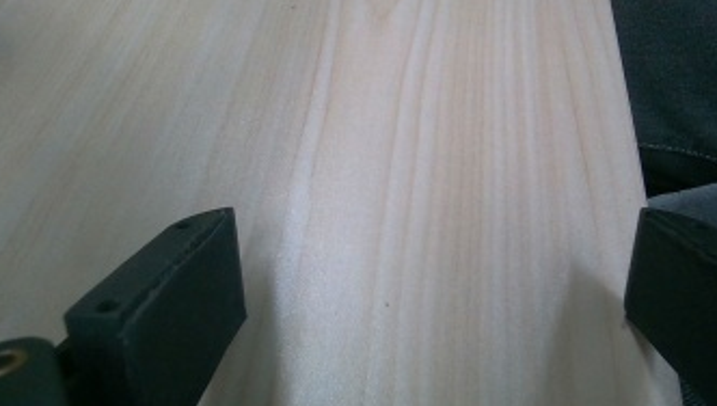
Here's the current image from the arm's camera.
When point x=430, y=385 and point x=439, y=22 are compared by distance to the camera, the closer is point x=430, y=385.
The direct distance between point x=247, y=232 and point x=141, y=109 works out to 1.9 in.
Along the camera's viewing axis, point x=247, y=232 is 4.4 in out.
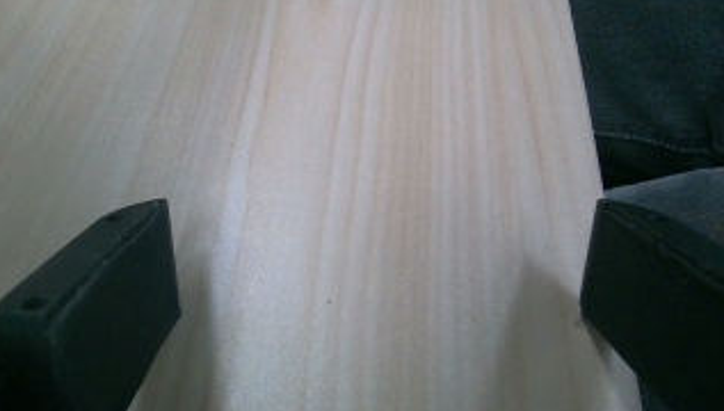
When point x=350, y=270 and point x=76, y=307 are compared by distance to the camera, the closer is point x=76, y=307.
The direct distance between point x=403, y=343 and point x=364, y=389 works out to 0.5 in.
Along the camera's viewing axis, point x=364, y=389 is 3.8 in out.
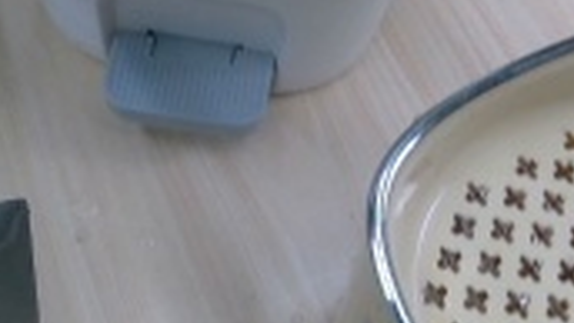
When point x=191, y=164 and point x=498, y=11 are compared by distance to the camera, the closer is point x=191, y=164.
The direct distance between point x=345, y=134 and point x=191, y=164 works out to 2.8 in.
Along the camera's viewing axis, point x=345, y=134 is 13.1 in out.
